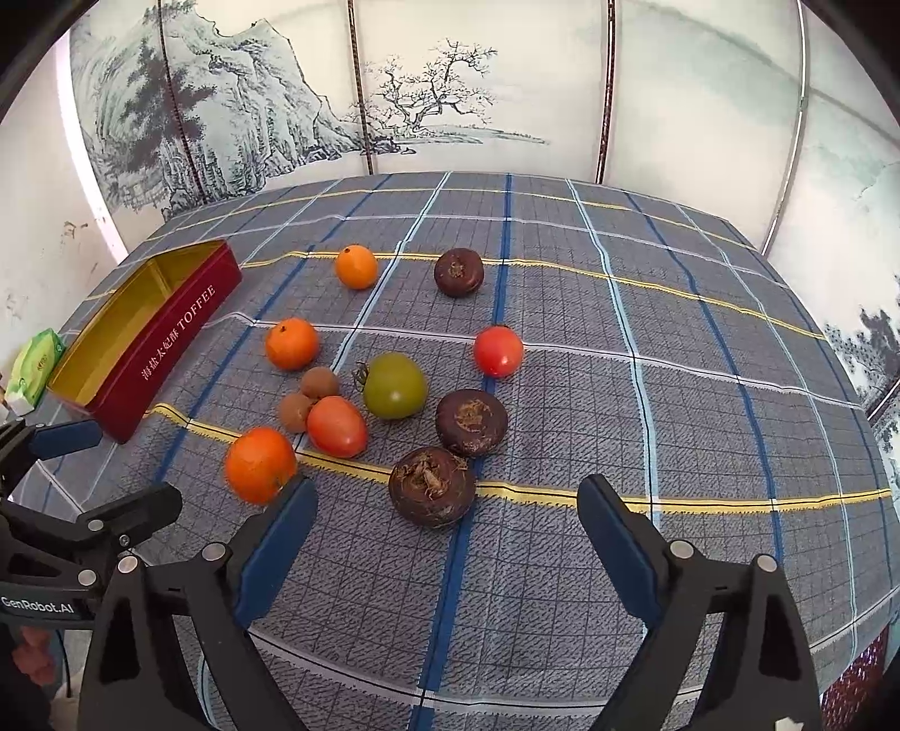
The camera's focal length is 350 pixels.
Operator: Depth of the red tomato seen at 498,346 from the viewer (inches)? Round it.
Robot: 8 in
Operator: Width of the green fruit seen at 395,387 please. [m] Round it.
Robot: 0.04 m
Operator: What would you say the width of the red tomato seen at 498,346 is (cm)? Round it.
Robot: 3 cm
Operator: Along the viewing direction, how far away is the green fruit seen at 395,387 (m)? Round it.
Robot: 0.18 m
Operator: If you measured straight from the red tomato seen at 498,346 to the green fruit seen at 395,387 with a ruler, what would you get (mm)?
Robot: 67 mm
